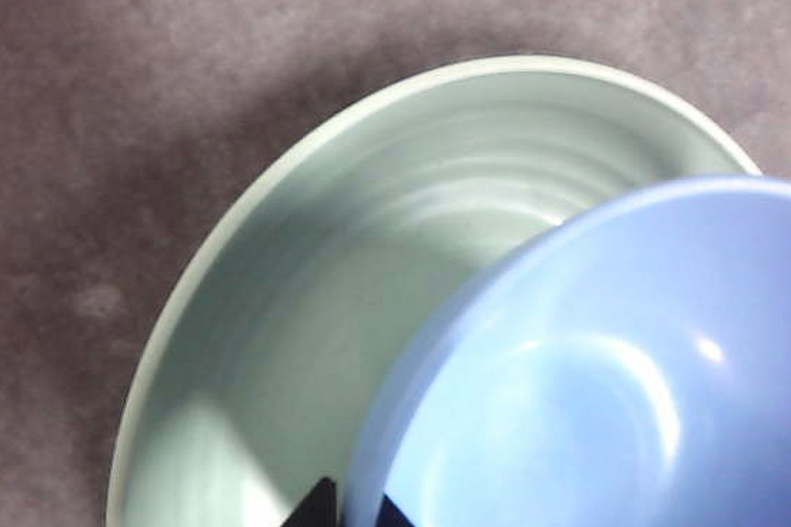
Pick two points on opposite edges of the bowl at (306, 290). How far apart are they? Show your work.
Physical span ≈ 15.2 cm
Edge pixels: (110, 486), (630, 75)
Apparent span = sqrt((630 - 110)^2 + (486 - 75)^2) = 663 px
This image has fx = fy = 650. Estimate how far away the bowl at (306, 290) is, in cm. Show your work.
Distance from the camera = focal length * physical span / apparent span = 650 * 15.2 / 663 = 14.9 cm
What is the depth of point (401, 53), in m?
0.159
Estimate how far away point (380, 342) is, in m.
0.162
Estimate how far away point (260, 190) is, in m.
0.137
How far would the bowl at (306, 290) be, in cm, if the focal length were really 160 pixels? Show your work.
Distance from the camera = focal length * physical span / apparent span = 160 * 15.2 / 663 = 3.7 cm
